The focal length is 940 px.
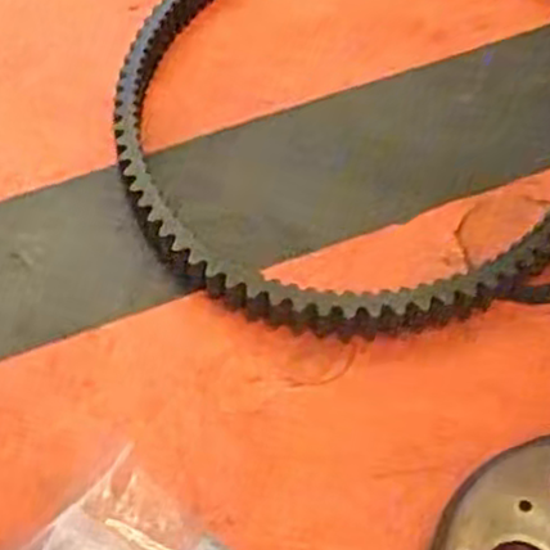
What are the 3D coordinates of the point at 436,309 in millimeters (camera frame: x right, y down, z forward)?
(78, 17, 466)

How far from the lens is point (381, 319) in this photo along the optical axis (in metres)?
0.464

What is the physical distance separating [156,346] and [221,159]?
0.441 ft

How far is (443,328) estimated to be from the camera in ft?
1.540

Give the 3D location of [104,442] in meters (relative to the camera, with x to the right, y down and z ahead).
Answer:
(-0.080, 0.079, 0.437)

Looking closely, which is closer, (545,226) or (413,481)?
(413,481)

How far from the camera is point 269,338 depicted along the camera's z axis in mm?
471

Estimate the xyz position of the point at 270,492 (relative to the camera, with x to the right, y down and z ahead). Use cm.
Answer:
(-0.2, 10.0, 43.0)

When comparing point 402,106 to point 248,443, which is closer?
point 248,443

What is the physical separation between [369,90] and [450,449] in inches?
9.40

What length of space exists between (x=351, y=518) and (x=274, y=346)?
0.305ft

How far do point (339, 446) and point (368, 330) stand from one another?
0.194 ft

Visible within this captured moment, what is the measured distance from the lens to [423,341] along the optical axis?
1.535ft

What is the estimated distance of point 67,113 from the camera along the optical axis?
55.3 centimetres

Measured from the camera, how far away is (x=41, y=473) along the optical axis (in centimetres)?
42.9

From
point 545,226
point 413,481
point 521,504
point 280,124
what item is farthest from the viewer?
point 280,124

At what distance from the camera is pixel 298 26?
61.3 centimetres

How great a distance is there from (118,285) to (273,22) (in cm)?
22.1

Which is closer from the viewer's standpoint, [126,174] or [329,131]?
[126,174]

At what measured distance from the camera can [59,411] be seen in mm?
447

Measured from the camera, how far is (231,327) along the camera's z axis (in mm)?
474

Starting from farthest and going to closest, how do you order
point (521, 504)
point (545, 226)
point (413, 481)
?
1. point (545, 226)
2. point (413, 481)
3. point (521, 504)

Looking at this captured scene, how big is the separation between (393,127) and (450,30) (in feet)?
0.279
